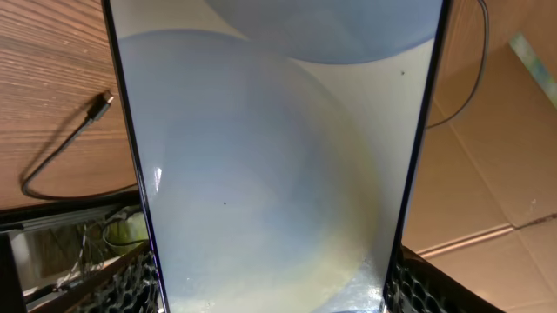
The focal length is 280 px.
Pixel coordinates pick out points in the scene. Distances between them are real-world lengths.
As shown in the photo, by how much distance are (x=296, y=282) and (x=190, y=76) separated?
2.75 inches

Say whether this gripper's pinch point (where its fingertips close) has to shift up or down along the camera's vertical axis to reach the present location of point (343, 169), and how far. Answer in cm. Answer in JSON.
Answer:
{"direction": "up", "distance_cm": 3.0}

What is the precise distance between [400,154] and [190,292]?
0.259 ft

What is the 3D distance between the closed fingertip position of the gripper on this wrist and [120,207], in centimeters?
48.5

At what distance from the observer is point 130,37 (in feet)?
0.220

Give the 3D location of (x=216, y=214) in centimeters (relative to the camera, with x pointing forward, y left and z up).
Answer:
(8.3, 1.9, -1.7)

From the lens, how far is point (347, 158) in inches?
3.02

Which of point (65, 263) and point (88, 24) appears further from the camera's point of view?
point (65, 263)

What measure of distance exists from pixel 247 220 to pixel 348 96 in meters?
0.045

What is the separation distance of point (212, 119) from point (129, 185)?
0.464 metres

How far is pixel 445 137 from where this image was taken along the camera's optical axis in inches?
32.10

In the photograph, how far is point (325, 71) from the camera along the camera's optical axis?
0.068m

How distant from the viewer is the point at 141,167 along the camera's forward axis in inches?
3.12

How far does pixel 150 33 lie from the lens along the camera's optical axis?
0.218 ft

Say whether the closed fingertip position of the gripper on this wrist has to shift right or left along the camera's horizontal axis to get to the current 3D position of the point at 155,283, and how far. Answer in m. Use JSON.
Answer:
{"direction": "left", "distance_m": 0.037}

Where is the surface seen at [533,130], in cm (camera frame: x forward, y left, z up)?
(72.1, -65.3, 6.7)

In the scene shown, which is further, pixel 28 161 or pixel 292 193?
pixel 28 161

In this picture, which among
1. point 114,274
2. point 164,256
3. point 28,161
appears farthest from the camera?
point 28,161

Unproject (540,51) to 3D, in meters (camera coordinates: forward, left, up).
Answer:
(0.641, -0.596, 0.241)

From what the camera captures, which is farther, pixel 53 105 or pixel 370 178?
pixel 53 105

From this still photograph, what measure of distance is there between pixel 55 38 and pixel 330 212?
199mm

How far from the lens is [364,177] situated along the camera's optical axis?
0.079m

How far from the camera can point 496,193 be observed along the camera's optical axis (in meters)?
0.760

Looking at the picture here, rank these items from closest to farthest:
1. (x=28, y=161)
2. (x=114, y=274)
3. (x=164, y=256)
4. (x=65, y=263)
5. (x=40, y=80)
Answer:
(x=114, y=274) < (x=164, y=256) < (x=40, y=80) < (x=28, y=161) < (x=65, y=263)

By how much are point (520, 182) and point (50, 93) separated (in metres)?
0.968

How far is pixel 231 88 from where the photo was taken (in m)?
0.071

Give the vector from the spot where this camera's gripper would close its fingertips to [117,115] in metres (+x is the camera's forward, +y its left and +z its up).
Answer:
(0.180, 0.157, 0.075)
